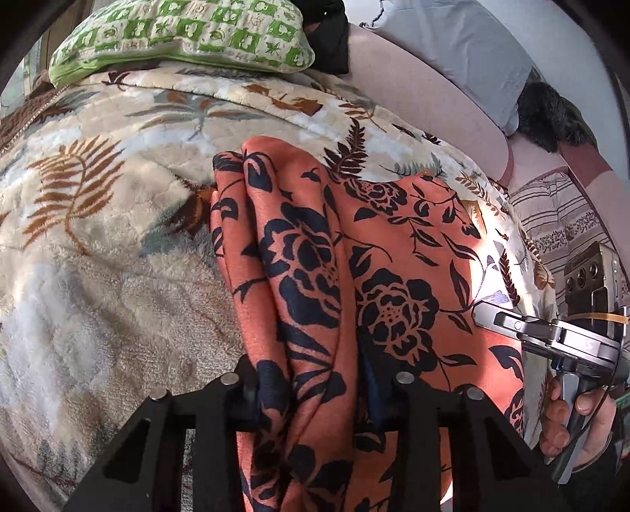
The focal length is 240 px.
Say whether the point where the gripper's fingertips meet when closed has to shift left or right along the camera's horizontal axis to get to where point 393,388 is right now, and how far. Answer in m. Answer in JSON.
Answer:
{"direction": "right", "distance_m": 0.028}

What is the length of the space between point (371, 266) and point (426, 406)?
92 millimetres

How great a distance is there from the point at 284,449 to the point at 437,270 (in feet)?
0.500

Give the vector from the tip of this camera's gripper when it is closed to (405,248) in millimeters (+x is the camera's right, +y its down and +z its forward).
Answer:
(64, -50, 30)

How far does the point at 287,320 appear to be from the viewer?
0.091m

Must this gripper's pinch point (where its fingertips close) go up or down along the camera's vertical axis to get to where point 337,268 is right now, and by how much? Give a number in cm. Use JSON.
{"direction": "up", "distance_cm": 3.6}

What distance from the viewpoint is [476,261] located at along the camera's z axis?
0.180m

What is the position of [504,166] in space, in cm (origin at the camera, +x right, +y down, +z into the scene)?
(63.3, -34.7, 56.0)

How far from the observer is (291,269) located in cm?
9.7

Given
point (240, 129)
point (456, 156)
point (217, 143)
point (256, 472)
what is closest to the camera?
point (256, 472)

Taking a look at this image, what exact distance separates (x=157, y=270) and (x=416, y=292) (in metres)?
0.162

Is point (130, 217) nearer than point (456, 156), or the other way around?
point (130, 217)

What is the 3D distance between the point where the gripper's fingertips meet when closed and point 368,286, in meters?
0.041

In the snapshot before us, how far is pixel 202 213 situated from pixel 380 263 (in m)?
0.128

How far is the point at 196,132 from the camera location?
20.0 centimetres

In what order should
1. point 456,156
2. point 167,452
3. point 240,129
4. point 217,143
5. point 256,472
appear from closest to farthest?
point 167,452 < point 256,472 < point 217,143 < point 240,129 < point 456,156

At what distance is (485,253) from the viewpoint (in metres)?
0.187

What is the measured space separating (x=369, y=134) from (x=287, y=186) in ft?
1.024

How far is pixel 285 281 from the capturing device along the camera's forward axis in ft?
0.312

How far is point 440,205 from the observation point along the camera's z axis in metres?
0.209

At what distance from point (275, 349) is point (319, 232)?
0.059 metres

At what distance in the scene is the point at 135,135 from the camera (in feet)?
0.549

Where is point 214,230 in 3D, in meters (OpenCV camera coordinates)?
(-0.064, -0.026, 0.145)

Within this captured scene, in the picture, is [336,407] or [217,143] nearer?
[336,407]

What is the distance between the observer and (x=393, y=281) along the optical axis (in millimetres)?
141

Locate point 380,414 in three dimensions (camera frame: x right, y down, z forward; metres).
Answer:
(0.022, 0.048, 0.068)

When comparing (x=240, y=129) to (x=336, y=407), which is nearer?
(x=336, y=407)
